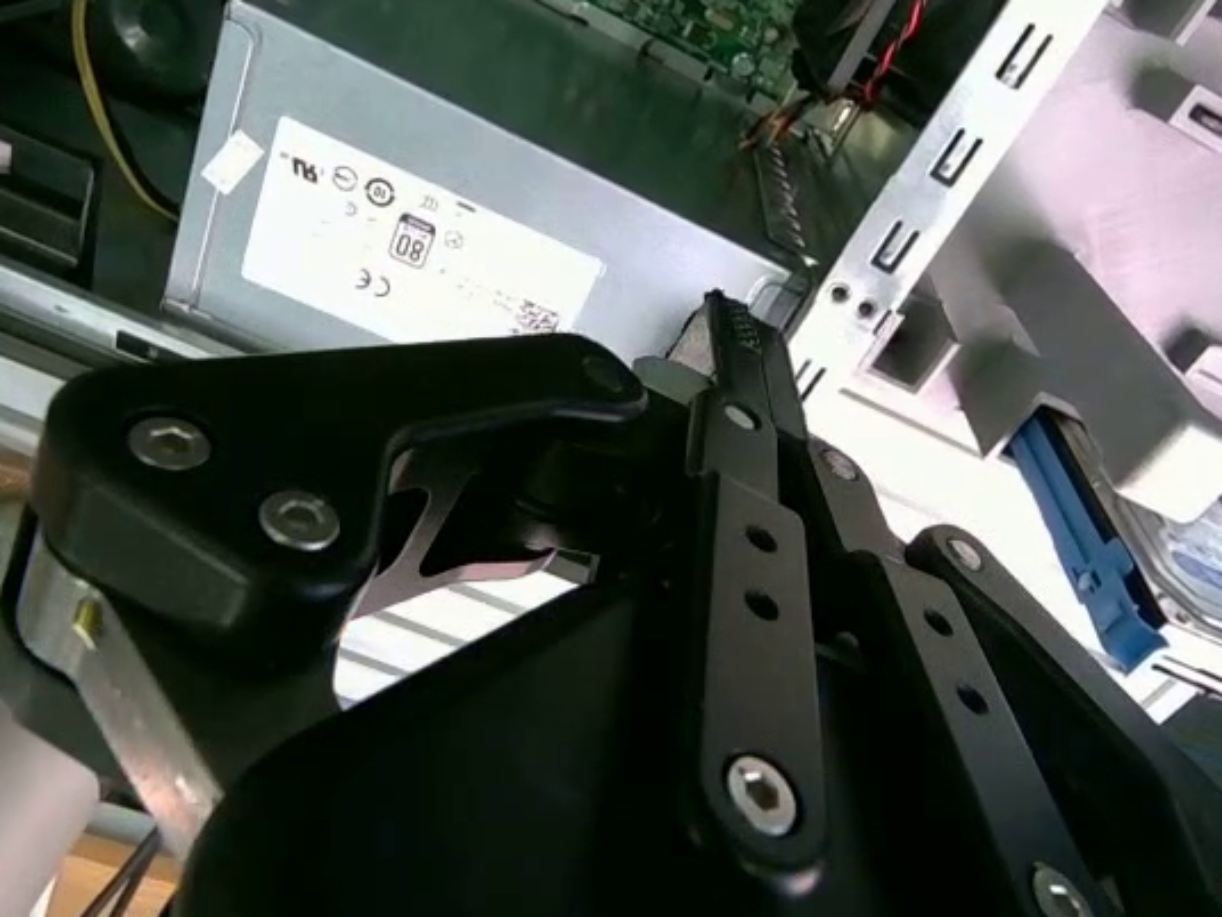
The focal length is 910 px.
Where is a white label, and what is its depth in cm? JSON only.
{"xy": [365, 242], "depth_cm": 21.1}
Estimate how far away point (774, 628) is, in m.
0.08
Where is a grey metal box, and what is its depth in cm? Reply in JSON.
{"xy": [432, 163], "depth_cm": 20.1}
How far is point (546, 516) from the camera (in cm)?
11.3
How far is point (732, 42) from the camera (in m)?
0.32
